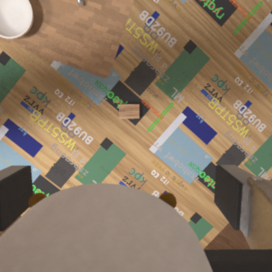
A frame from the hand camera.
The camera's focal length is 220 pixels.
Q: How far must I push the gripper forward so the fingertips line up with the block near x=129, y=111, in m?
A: 0.298 meters.
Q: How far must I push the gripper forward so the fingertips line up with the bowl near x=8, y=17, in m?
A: 0.307 meters.
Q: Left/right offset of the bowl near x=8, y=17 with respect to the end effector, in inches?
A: 9.2 inches to the left.
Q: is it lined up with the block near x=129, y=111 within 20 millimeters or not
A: No.
